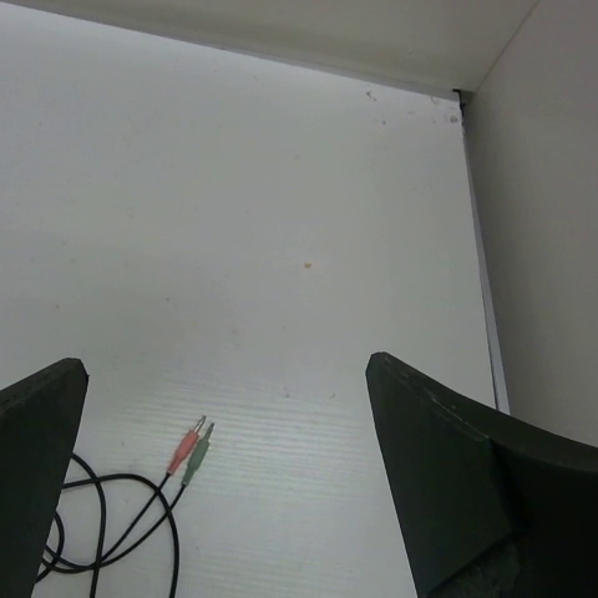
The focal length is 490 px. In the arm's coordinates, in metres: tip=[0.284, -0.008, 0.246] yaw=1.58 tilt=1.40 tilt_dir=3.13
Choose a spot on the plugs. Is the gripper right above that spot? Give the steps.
Plugs: pixel (196, 454)
Going straight down, the gripper lands at: (189, 490)
Gap right in the image ≈ 0.004 m
Gap up in the image ≈ 0.024 m
Image right, in the arm's axes = (cos(yaw), sin(yaw)) = (cos(1.58), sin(1.58)) = (-0.009, 1.000)
Image up, in the arm's axes = (-sin(yaw), cos(yaw)) = (-1.000, -0.009)
Move = gap right × image right + gap up × image up = 0.004 × (-0.009, 1.000) + 0.024 × (-1.000, -0.009) = (-0.024, 0.004) m
Goal = tip + move = (0.284, -0.008) + (-0.024, 0.004) = (0.260, -0.004) m
Length of the move = √((-0.024)² + 0.004²) = 0.024 m
Lined up (within 0.02 m)? 0.024 ≥ 0.02, so no
